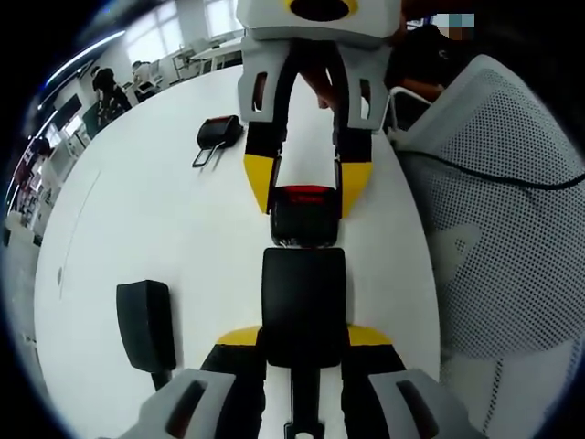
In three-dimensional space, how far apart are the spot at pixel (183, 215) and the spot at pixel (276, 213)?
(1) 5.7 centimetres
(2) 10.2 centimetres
2
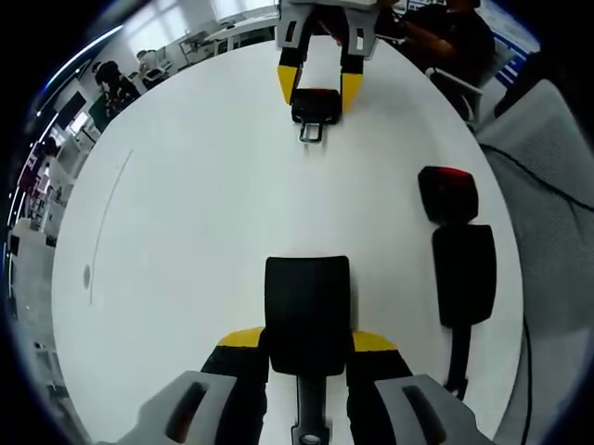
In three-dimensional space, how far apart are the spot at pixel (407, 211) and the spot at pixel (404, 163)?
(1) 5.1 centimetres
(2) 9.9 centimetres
1
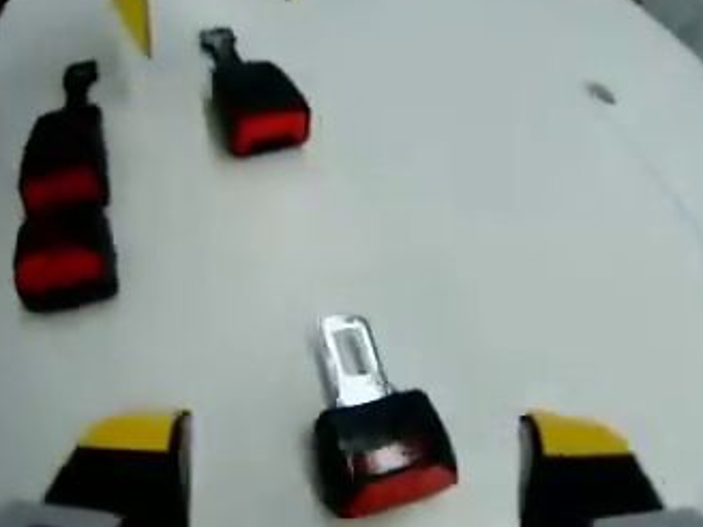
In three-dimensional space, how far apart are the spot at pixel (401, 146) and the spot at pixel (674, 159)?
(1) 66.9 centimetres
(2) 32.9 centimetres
2
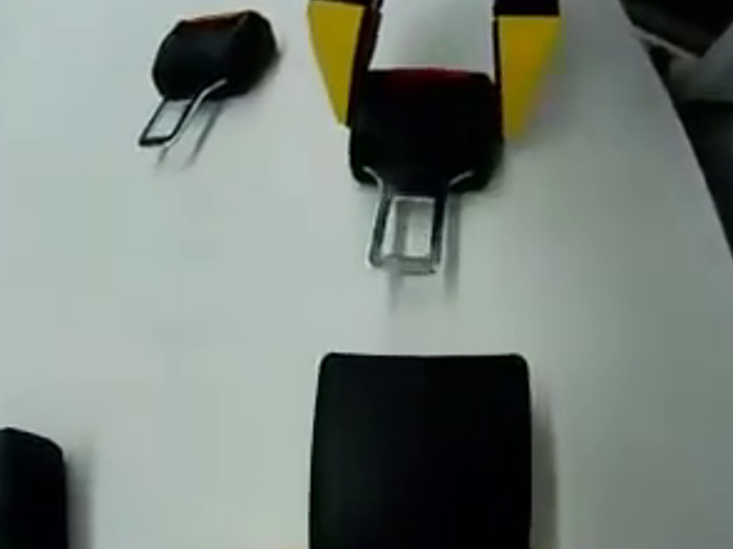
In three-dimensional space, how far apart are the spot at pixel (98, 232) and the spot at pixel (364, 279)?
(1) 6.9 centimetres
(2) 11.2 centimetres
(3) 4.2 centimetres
2
